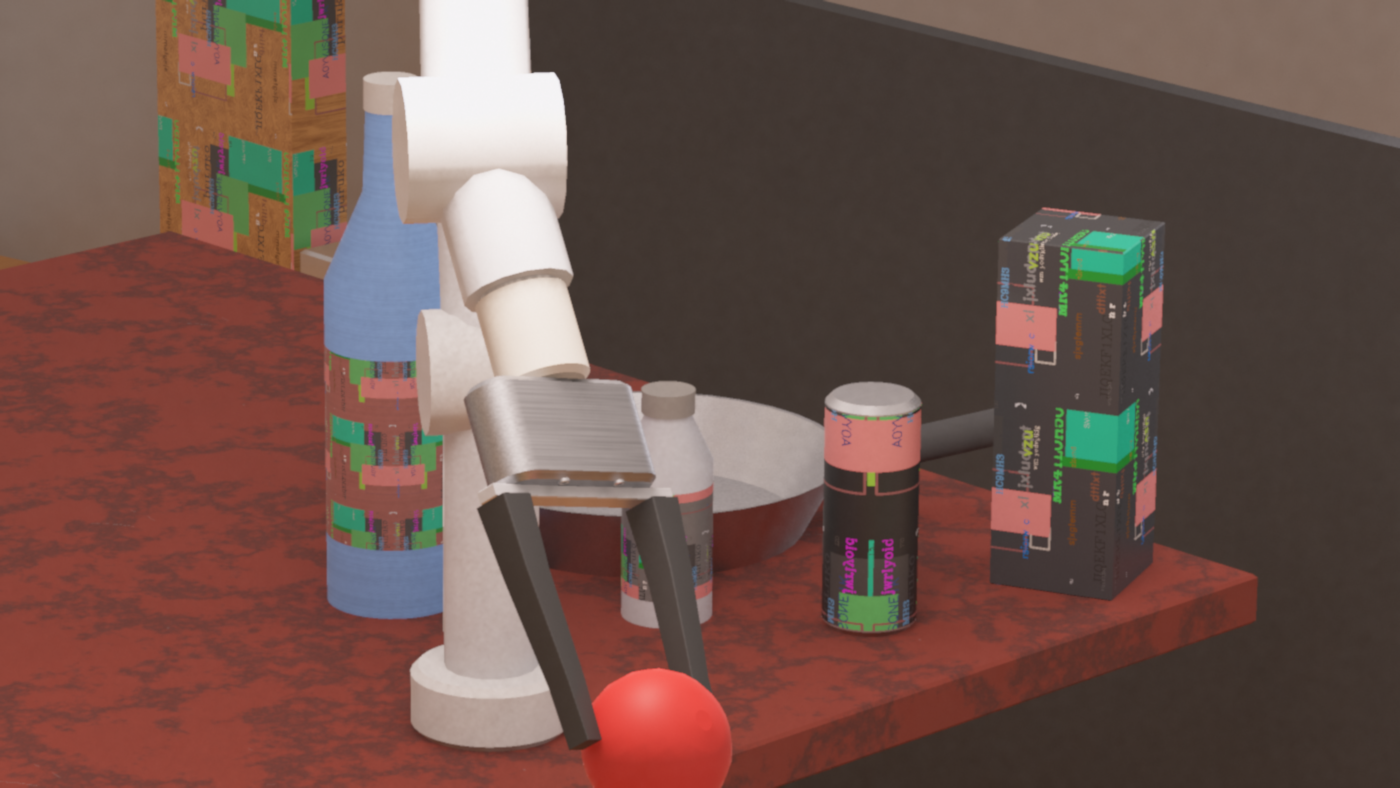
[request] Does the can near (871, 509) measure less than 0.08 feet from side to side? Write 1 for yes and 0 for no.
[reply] 0
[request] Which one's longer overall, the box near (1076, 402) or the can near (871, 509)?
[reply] It's the box.
